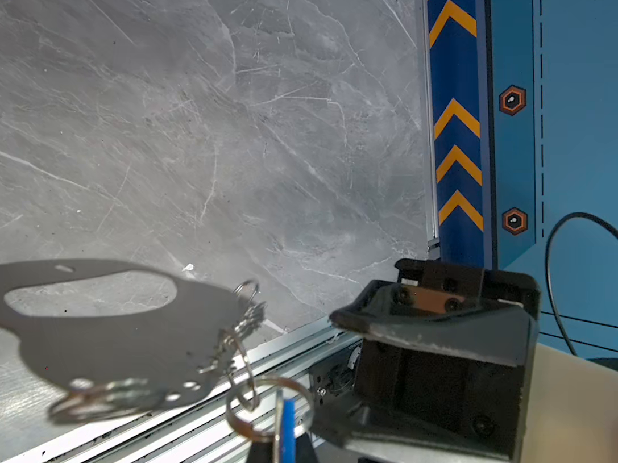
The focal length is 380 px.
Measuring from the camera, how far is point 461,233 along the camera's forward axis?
802 millimetres

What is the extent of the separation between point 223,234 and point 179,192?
0.072 m

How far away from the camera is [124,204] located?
384 millimetres

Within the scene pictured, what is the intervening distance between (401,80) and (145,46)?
42.5cm

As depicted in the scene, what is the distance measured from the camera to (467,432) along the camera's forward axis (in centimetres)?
15.6

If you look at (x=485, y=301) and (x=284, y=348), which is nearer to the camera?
(x=485, y=301)

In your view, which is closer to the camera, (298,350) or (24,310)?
(24,310)

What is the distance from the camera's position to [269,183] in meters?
0.498

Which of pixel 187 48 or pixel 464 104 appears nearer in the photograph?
pixel 187 48

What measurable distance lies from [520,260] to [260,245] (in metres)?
0.503

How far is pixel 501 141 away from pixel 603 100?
5.80 inches

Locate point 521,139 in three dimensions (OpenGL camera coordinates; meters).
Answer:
(0.361, 0.148, -0.689)

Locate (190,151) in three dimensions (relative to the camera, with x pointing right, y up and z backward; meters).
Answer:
(-0.136, 0.085, -0.427)

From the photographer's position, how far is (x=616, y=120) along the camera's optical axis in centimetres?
59.8

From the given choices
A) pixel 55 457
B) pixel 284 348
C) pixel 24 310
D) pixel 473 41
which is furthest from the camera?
pixel 473 41

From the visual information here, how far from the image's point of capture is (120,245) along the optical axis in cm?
38.4

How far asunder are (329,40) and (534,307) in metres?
0.479

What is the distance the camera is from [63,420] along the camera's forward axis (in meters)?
0.360

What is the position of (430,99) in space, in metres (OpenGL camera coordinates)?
(0.222, 0.230, -0.735)

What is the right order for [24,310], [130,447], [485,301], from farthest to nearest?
[130,447] → [24,310] → [485,301]

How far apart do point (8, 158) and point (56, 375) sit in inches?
7.67

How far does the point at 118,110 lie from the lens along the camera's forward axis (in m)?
0.376

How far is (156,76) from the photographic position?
39.8 centimetres
